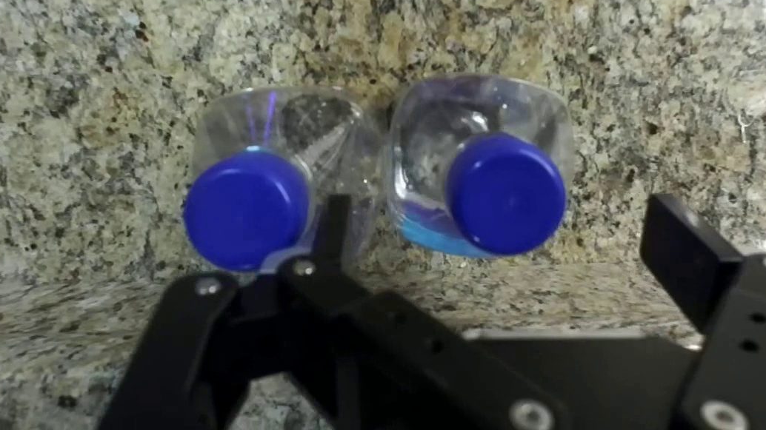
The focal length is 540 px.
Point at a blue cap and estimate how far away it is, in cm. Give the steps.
Location: (247, 197)
Edge pixels: (216, 164), (276, 250)
Apparent size = √((276 − 216)² + (250 − 164)²) = 105 px
True size ≈ 2.7 cm
Depth = focal length × true size / apparent size = 540 × 2.7 / 105 = 13.9 cm
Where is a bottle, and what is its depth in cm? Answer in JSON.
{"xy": [497, 164], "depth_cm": 16.0}
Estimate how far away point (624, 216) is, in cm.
32.2
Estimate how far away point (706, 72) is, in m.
0.308
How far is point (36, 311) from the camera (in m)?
0.287
